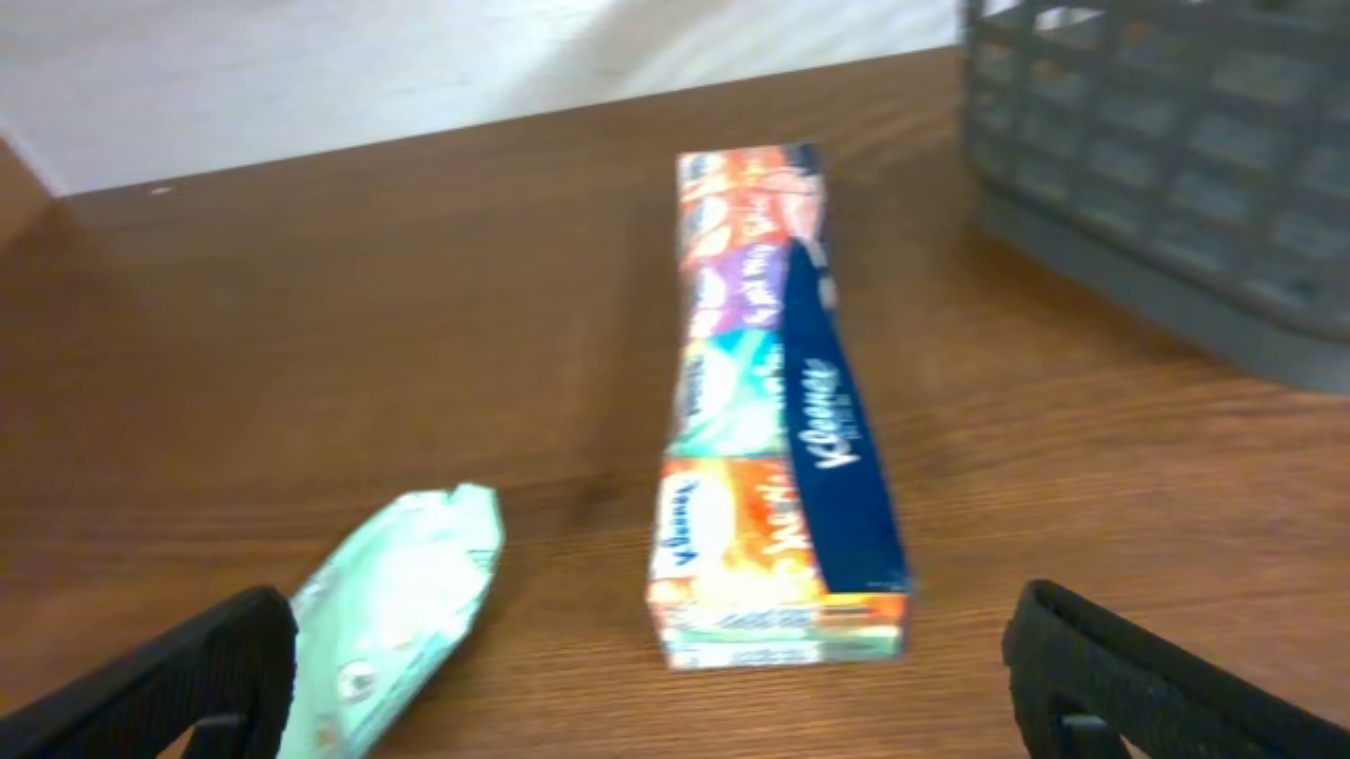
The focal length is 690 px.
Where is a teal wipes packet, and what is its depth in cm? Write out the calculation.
Location: (387, 604)
Edges: (320, 569), (438, 668)
Span in the image = √((438 - 320)² + (668 - 569)²) = 154 px
Physical span ≈ 5.2 cm
Depth = focal length × physical span / span in the image = 690 × 5.2 / 154 = 23.3 cm
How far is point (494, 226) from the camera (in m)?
0.462
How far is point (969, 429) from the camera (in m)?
0.285
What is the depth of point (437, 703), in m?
0.236
